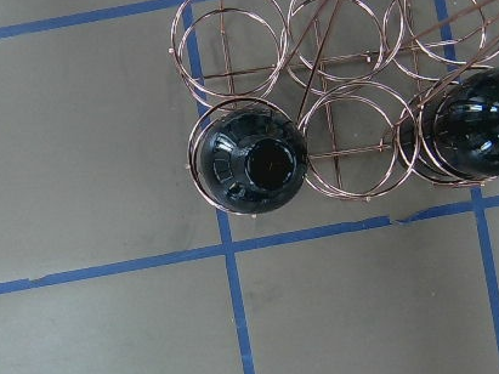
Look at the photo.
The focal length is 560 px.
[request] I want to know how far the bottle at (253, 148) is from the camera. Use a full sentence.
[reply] The bottle at (253, 148) has a depth from the camera of 275 mm.
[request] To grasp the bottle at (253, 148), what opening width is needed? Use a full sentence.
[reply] A grasp on the bottle at (253, 148) requires a jaw opening of about 71 mm.
